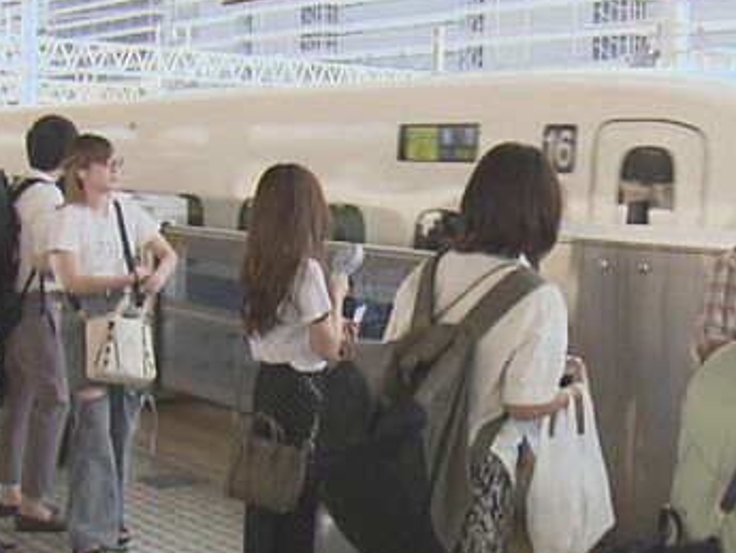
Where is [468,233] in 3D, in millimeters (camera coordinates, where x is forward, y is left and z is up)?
(3491, -243, 103)

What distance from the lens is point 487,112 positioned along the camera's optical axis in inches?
369

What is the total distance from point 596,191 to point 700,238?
310 cm

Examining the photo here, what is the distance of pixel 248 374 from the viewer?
7.18 m

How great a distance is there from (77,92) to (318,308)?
57572mm

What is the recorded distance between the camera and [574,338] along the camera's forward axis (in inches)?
225

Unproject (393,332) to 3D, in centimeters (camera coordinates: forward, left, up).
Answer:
(375, -7, -14)

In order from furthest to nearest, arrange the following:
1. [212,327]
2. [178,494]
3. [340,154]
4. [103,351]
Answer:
[340,154]
[212,327]
[178,494]
[103,351]

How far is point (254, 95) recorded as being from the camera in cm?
1199

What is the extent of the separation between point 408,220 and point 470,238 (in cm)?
645

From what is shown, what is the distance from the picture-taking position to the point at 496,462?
11.4ft

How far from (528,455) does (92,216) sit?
2627mm

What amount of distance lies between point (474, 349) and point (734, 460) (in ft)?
2.63

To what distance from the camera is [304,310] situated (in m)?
4.41

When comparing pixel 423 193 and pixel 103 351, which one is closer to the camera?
pixel 103 351

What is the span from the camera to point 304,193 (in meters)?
4.41

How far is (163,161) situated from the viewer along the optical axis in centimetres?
1299

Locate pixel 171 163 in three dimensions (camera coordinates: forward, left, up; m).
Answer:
(12.86, 1.72, 1.00)

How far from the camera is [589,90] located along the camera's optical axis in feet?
28.6

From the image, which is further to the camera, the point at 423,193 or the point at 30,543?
the point at 423,193

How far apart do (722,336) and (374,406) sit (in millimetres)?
1358

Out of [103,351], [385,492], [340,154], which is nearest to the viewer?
[385,492]

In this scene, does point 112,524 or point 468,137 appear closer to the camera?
point 112,524
